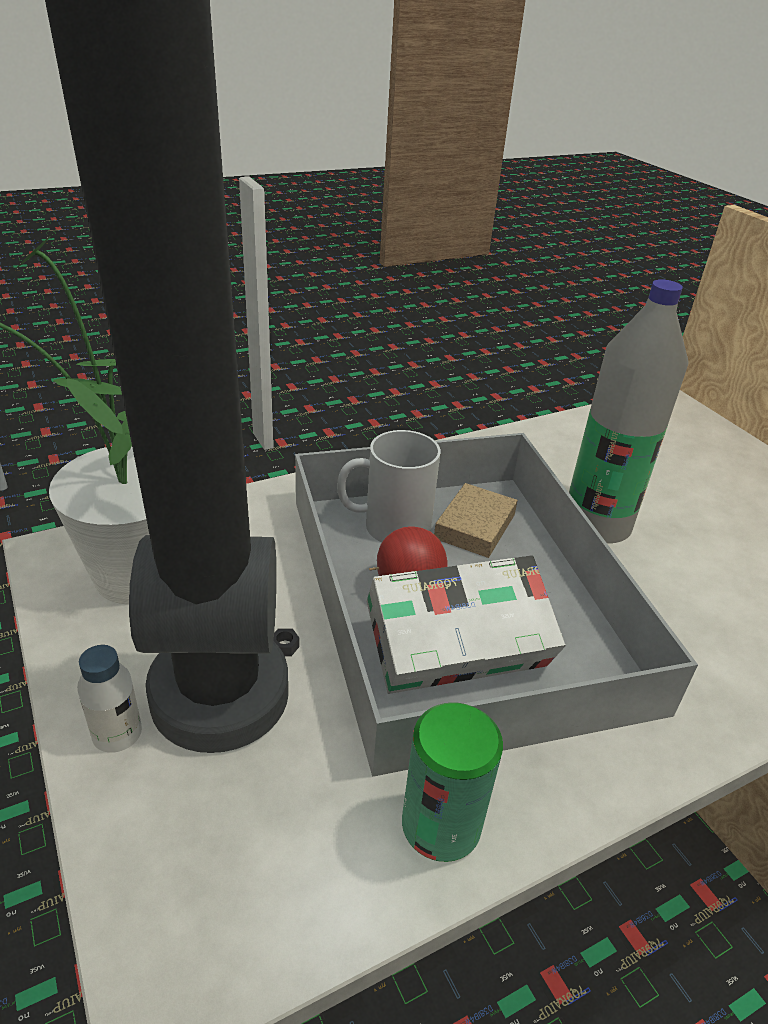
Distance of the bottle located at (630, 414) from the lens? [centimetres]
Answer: It's 82.3 cm away.
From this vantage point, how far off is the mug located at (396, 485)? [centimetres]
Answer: About 84.7 cm from the camera.
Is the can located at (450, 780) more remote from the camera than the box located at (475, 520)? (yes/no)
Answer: no
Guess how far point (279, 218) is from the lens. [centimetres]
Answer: 427.9 cm.
